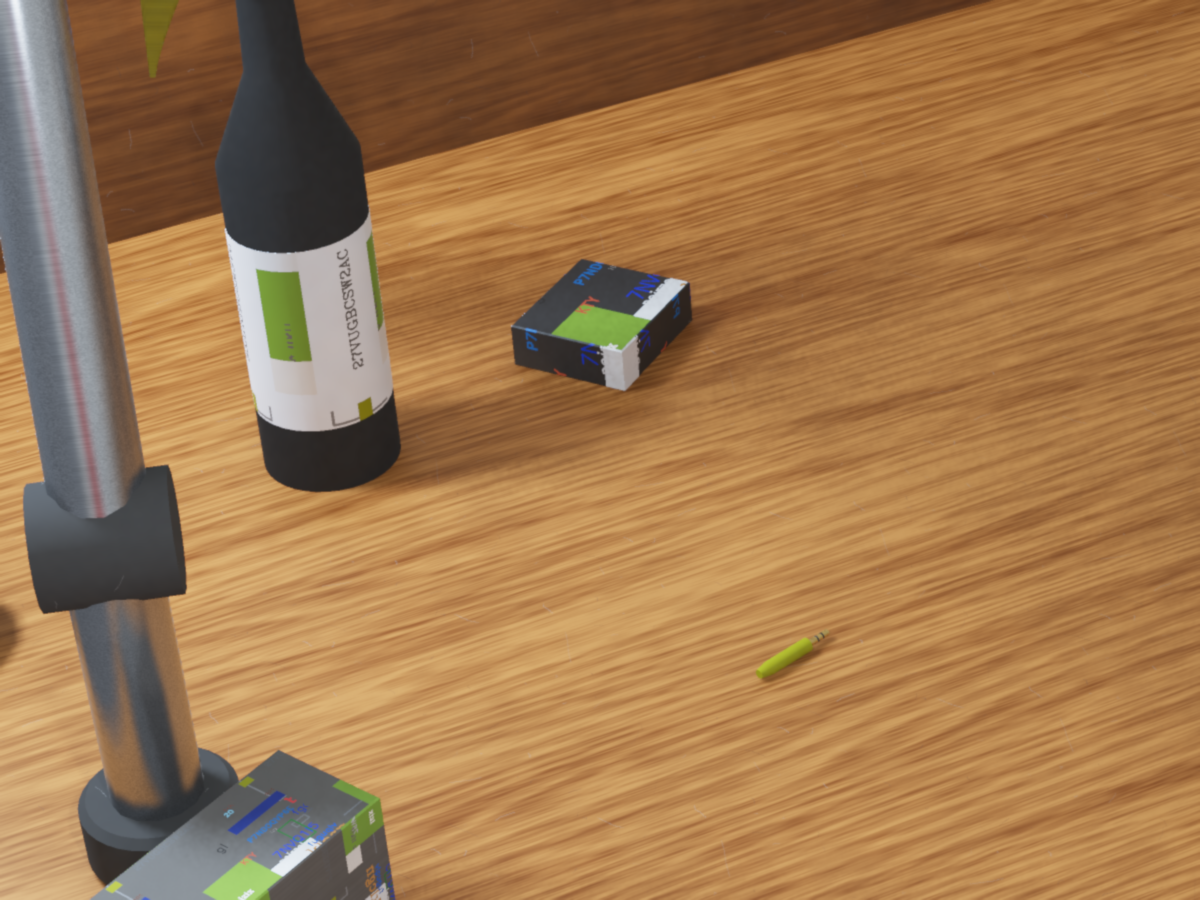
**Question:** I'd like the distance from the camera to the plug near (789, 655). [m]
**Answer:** 1.48 meters

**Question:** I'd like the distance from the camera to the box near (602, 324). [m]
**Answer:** 1.71 meters

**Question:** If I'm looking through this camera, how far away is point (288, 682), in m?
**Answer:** 1.50 meters

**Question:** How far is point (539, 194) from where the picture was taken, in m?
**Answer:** 1.90 meters

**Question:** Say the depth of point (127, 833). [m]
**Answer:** 1.36 meters

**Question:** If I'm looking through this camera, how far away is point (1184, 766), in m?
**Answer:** 1.40 meters

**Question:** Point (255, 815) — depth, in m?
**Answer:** 1.31 meters

